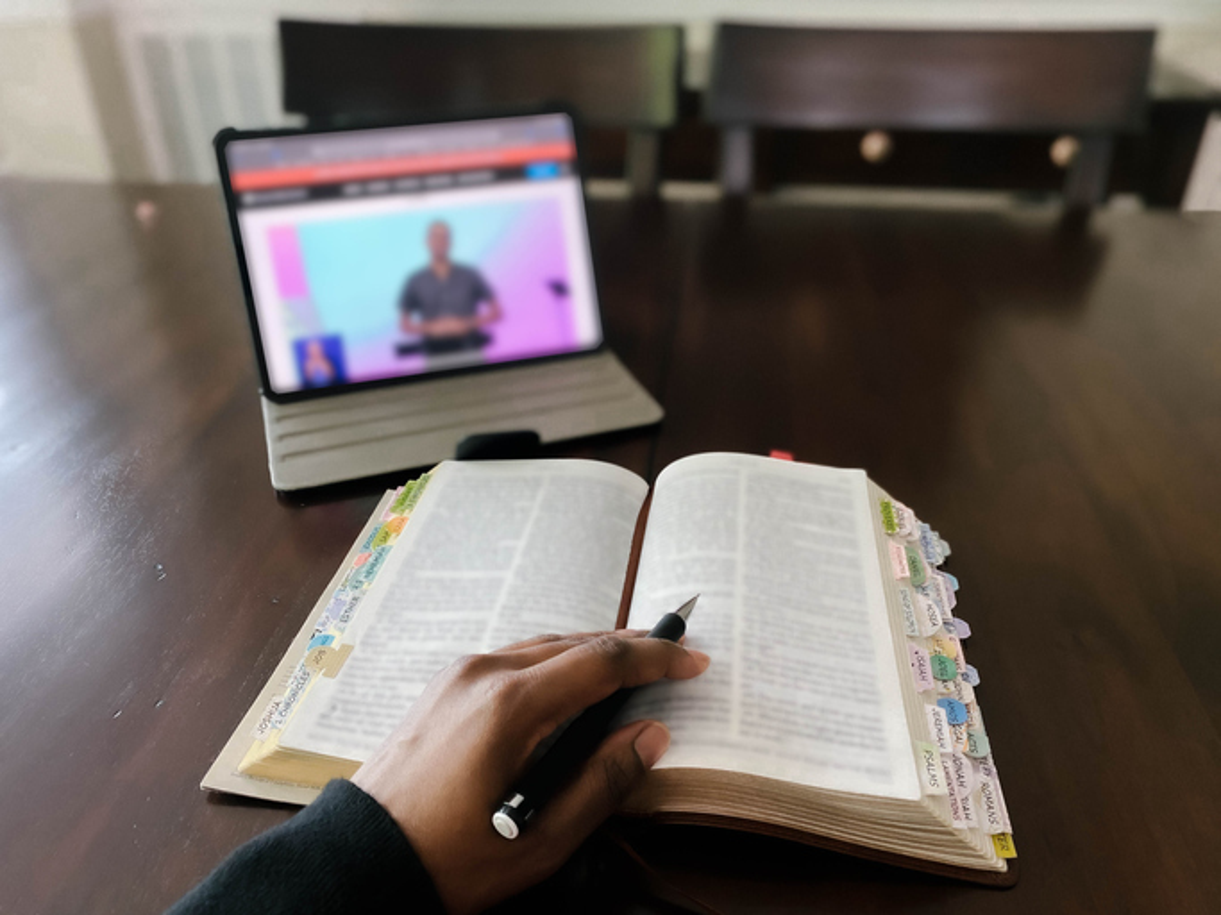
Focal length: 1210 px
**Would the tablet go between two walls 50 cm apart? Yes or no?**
Yes.

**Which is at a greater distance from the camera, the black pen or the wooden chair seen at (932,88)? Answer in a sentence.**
Checking the black pen against the wooden chair seen at (932,88), the farther from the camera turns out to be the wooden chair.

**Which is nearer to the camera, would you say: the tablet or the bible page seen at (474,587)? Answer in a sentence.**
Measured from the camera, the closer of the tablet and the bible page seen at (474,587) is the bible page.

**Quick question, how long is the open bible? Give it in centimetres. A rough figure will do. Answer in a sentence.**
The object referred to as the open bible is roughly 32 cm long.

